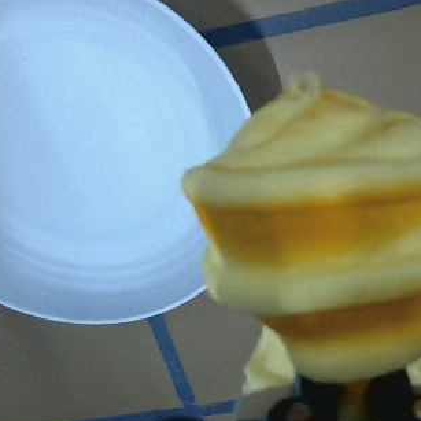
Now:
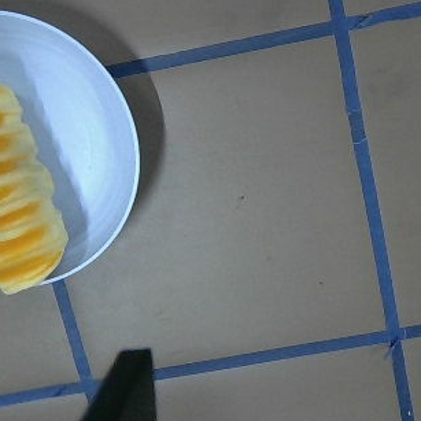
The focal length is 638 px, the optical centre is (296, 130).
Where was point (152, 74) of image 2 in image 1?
[270, 42]
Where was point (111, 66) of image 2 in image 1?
[211, 31]
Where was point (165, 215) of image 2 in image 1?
hidden
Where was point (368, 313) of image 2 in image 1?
out of view
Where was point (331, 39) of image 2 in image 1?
out of view
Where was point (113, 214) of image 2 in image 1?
hidden
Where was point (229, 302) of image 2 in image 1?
hidden
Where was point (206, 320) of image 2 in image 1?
hidden
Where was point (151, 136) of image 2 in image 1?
hidden
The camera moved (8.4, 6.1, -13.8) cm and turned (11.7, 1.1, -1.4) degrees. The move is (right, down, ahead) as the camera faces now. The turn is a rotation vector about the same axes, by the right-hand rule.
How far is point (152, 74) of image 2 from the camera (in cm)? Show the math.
Match in image 1: (270, 42)
Lens distortion: small
Corrected for the turn = (270, 42) rotated by (-11.7, -1.1, 1.4) degrees = (258, 172)
Disparity in x = 258 - 152 = 106 px
Pixels from centre = 258 - 296 = -38 px
Depth = (focal length · move right - pixels from centre · move ahead) / disparity = (638 · 8.4 - (-38) · (-13.8)) / 106 = (5359.2 - 524.4) / 106 = 4834.8 / 106 = 45.6 cm
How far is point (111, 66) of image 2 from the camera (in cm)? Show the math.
Match in image 1: (211, 31)
Lens distortion: small
Corrected for the turn = (211, 31) rotated by (-11.7, -1.1, 1.4) degrees = (200, 160)
Disparity in y = 160 - 66 = 94 px
Pixels from centre = 160 - 130 = 30 px
Depth = (focal length · move down - pixels from centre · move ahead) / disparity = (638 · 6.1 - 30 · (-13.8)) / 94 = (3891.8 - (-414)) / 94 = 4305.8 / 94 = 45.8 cm
